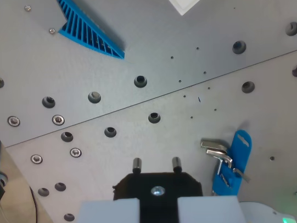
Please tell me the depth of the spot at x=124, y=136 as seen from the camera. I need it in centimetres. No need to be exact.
50 centimetres.
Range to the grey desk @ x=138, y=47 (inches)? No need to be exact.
18 inches.
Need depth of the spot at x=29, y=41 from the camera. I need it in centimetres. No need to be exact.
44 centimetres.
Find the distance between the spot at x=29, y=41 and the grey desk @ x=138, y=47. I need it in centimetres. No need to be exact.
14 centimetres.
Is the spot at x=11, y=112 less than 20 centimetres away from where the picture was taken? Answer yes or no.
No.
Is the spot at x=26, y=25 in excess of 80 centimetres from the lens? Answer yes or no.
No.
